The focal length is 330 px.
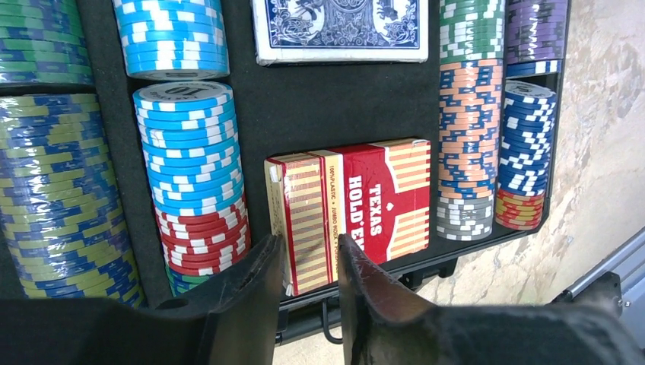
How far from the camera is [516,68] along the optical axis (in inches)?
7.82

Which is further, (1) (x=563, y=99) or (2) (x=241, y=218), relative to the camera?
(1) (x=563, y=99)

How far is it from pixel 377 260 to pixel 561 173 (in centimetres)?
26.0

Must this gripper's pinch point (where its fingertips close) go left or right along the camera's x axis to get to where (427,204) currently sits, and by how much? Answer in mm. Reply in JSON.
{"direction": "right", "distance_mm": 66}

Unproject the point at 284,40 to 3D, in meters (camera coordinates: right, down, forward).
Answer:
(-0.019, -0.063, 0.142)

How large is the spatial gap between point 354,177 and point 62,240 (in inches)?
4.82

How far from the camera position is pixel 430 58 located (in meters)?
0.18

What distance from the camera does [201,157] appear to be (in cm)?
13.0

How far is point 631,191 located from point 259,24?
0.47m

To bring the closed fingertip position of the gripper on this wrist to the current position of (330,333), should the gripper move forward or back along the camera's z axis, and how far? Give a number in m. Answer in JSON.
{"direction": "forward", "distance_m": 0.081}

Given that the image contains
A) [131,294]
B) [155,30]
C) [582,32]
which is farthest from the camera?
[582,32]

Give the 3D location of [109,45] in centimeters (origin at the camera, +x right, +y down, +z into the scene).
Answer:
(-8.3, -5.4, 12.4)

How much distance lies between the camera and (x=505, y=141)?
0.21m

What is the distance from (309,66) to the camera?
0.15 meters

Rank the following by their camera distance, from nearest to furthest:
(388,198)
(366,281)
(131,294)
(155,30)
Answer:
1. (366,281)
2. (155,30)
3. (131,294)
4. (388,198)

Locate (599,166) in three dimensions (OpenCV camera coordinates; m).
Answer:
(0.294, -0.021, 0.349)

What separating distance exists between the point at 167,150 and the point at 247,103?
0.04 meters

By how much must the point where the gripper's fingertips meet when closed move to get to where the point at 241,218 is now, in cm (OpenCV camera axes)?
(-3.2, -1.0, 0.2)

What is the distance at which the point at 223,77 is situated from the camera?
0.14 m

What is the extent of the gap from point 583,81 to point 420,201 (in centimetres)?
25.4

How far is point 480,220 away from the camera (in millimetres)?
198

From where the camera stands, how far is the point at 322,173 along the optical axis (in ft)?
0.51

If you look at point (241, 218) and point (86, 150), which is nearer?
point (86, 150)

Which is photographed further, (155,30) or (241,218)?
(241,218)

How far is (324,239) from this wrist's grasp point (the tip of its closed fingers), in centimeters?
1.5

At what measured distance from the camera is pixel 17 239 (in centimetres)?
11.7

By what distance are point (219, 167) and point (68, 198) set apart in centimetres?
5.4
